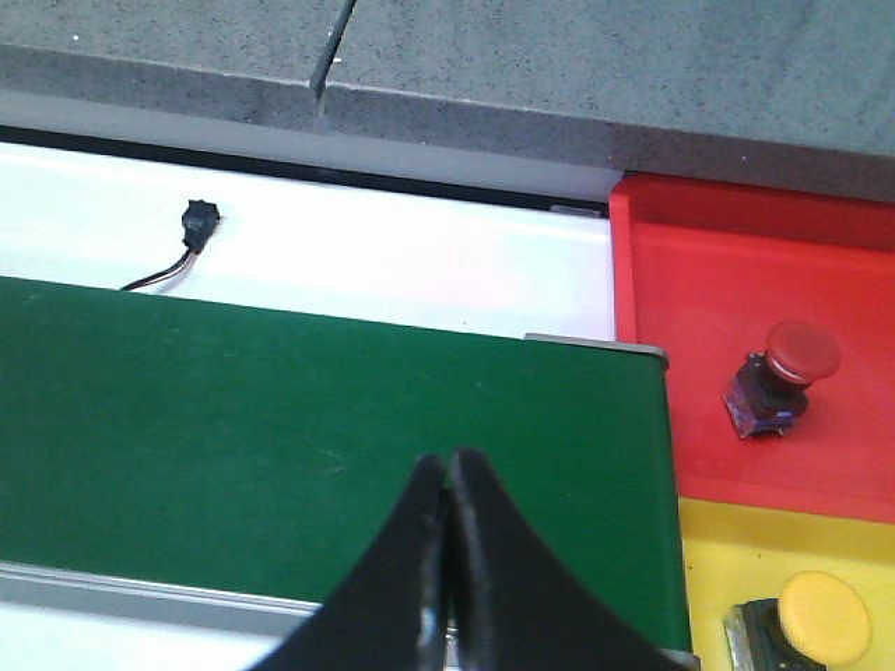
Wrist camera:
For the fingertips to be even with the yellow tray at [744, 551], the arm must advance 21.5 cm.
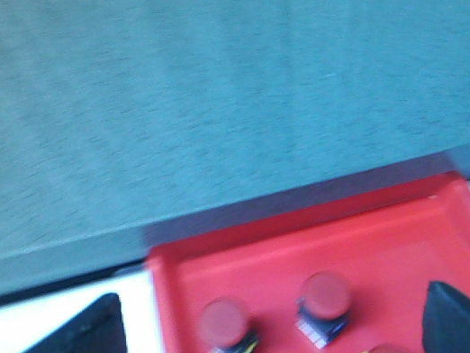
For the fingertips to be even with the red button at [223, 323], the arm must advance 18.0 cm.
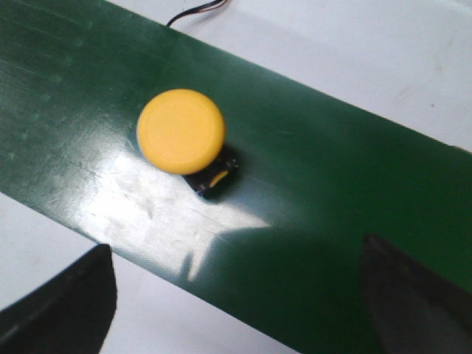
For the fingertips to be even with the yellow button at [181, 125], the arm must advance 5.4 cm.
